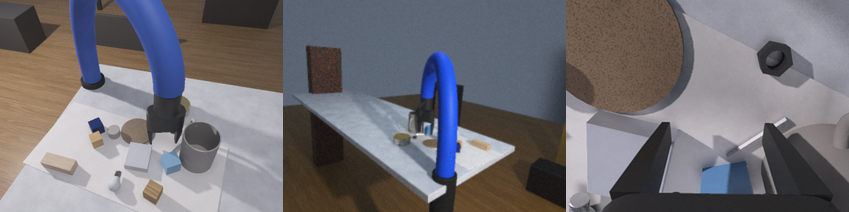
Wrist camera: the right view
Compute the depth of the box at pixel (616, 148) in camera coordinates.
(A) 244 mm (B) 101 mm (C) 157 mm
C
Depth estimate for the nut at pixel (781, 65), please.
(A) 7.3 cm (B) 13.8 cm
B
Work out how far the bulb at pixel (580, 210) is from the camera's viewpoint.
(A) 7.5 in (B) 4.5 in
A
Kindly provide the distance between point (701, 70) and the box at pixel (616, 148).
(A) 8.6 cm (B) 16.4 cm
A
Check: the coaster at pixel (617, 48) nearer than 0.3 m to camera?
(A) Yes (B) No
A
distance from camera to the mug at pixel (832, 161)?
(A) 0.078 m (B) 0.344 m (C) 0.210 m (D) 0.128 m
D
